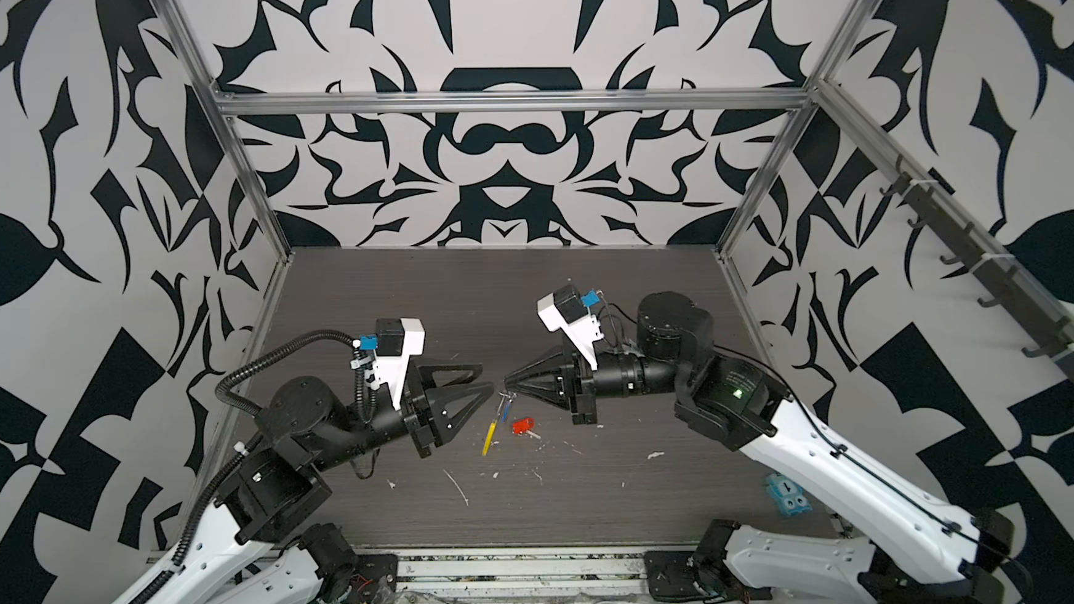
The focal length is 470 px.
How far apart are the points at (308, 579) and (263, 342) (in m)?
0.61
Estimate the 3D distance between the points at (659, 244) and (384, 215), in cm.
74.0
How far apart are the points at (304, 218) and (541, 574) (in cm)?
96.8
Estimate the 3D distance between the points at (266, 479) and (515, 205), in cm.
86.5
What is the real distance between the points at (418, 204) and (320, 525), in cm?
73.9
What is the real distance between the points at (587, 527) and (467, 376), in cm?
44.5
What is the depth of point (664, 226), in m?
1.22
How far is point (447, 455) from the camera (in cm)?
88.9
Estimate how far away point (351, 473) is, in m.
0.54
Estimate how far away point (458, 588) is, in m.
0.75
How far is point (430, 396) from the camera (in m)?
0.48
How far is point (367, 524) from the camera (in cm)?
81.7
